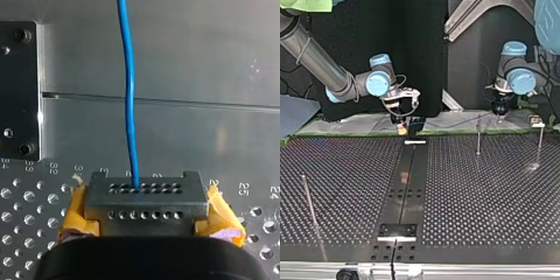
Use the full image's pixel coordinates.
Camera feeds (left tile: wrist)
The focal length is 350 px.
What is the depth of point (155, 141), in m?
0.246
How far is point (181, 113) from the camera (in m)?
0.238
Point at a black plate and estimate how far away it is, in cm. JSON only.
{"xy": [9, 90], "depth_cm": 25.6}
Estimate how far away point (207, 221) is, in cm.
11.7
